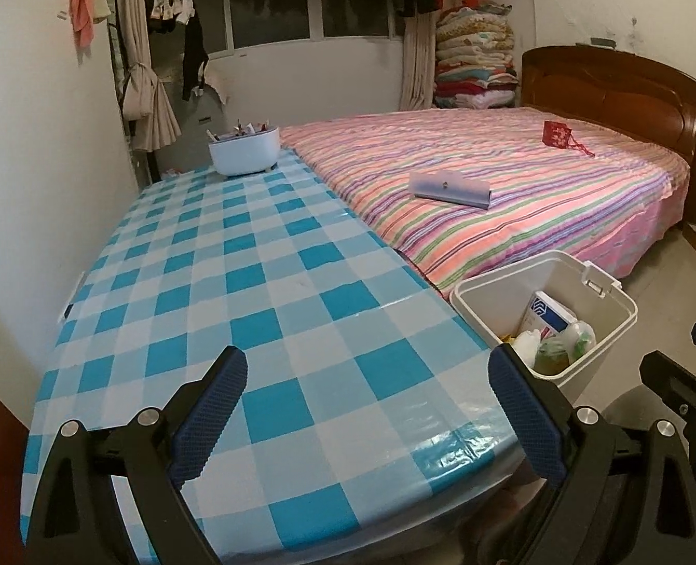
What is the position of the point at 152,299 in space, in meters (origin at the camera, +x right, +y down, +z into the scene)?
(-0.289, 0.029, 0.407)

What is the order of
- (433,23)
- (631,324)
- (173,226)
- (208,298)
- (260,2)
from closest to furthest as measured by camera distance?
(631,324) < (208,298) < (173,226) < (260,2) < (433,23)

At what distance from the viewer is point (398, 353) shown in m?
0.298

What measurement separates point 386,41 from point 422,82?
1.817ft

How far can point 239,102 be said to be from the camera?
226.9cm

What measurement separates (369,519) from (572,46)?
2759 millimetres

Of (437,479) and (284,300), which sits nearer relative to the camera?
(437,479)

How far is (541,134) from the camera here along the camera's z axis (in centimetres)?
112.5

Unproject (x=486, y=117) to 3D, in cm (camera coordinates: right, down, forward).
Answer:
(75.7, -91.0, 147.9)

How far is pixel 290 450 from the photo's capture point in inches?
8.90

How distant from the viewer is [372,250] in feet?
1.497

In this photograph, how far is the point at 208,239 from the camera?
54.3 cm

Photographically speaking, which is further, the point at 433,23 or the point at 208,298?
the point at 433,23

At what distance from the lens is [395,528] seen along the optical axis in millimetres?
195

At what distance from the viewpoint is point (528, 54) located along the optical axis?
1834mm

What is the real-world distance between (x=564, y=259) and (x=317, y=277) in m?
0.354

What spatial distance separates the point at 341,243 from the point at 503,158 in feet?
1.994

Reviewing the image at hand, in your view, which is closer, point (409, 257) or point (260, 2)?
point (409, 257)

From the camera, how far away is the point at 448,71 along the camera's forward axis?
2324 mm

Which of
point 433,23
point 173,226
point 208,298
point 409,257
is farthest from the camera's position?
point 433,23

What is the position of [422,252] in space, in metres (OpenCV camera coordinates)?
(0.112, -0.044, 0.473)

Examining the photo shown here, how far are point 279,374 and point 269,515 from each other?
5.37 inches

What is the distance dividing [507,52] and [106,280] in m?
3.137
